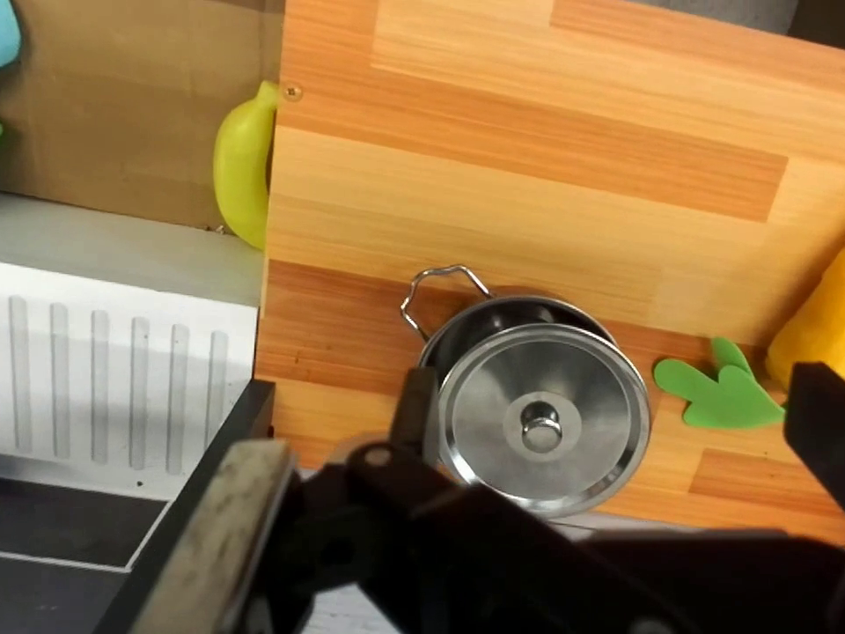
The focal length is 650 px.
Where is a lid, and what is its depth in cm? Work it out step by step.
Location: (543, 394)
Endpoints: (451, 370), (640, 459)
Span in pixels = √((640 - 451)² + (459 - 370)²) = 209 px
Actual span ≈ 9.5 cm
Distance = focal length × actual span / span in pixels = 650 × 9.5 / 209 = 29.5 cm
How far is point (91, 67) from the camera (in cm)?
36.1
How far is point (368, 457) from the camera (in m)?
0.112
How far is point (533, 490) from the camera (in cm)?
29.1
